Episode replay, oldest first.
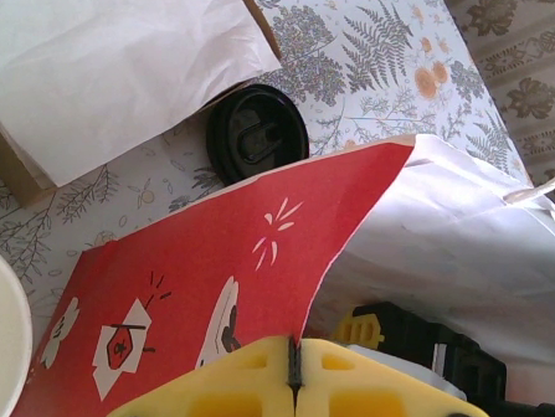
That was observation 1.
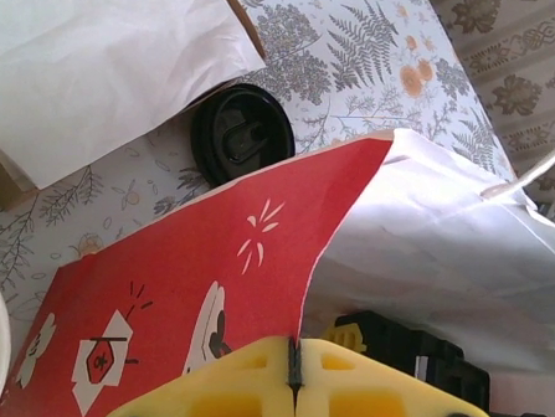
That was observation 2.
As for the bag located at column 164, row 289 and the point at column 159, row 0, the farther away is the point at column 159, row 0.
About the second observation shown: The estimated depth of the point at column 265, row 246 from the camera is 0.13 metres.
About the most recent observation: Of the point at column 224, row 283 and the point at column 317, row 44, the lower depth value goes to the point at column 224, row 283.
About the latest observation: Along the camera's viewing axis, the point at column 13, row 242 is 0.30 metres out.
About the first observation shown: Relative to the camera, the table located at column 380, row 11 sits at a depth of 0.56 metres.
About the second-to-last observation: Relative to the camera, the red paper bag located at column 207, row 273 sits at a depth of 0.15 metres.
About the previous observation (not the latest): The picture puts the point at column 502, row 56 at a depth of 0.71 metres.
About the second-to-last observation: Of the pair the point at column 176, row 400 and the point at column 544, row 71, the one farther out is the point at column 544, row 71.
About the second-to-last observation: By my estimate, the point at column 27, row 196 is 0.28 metres from the camera.
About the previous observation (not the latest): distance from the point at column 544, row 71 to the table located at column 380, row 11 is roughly 0.29 metres
